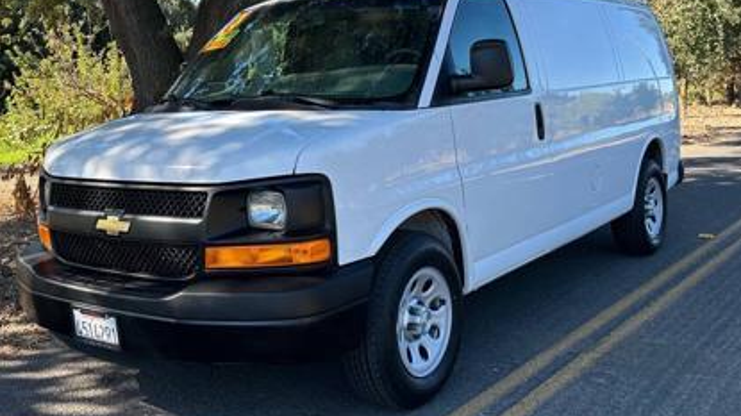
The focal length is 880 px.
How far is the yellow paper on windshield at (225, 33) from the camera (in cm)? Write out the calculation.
Endpoints: (206, 52), (251, 9)
Real size ≈ 41.6 cm
Size in pixels = √((251 − 206)² + (52 − 9)²) = 62 px
Depth = focal length × real size ÷ size in pixels = 880 × 41.6 ÷ 62 = 590.5 cm
